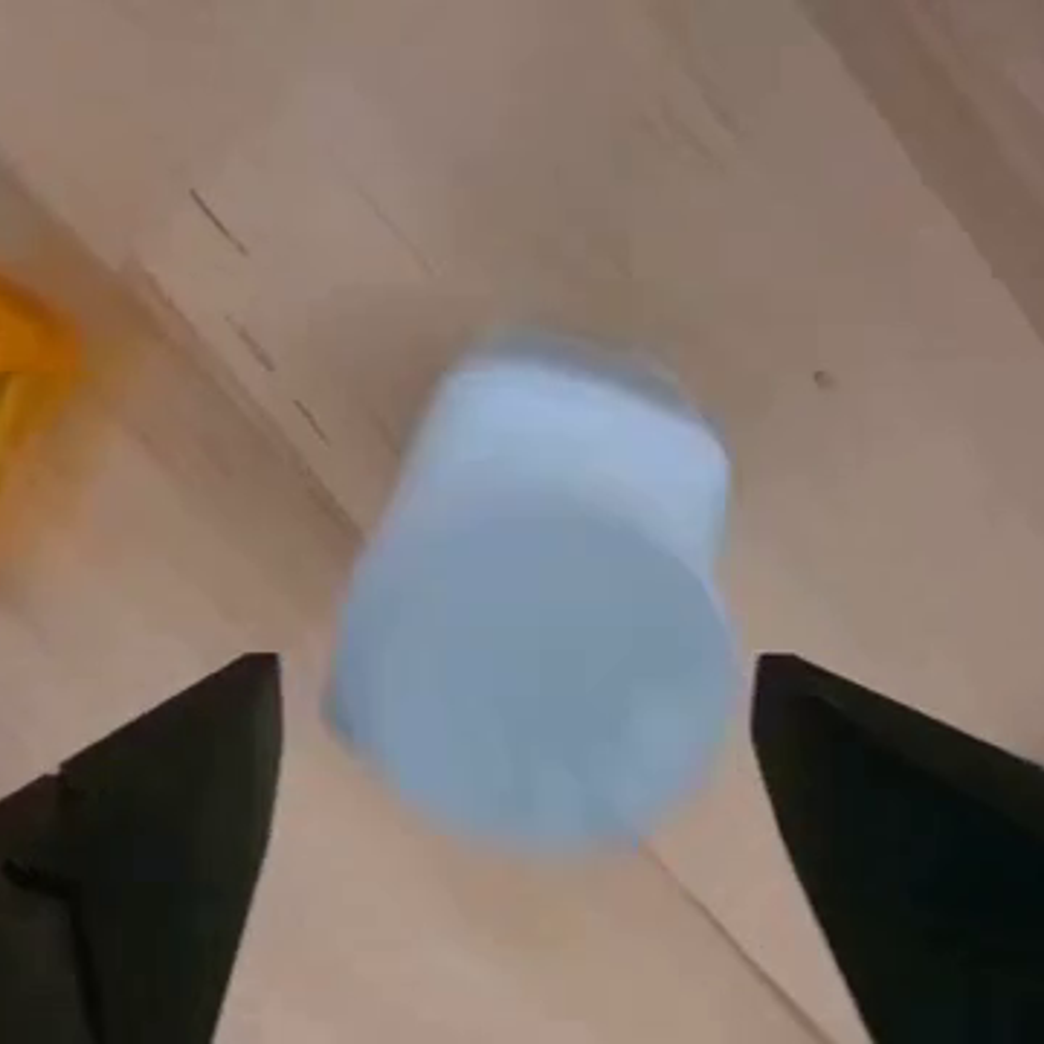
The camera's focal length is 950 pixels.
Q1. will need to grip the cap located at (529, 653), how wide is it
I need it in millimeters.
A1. 40 mm

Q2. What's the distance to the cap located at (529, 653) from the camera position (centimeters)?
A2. 9.3 cm

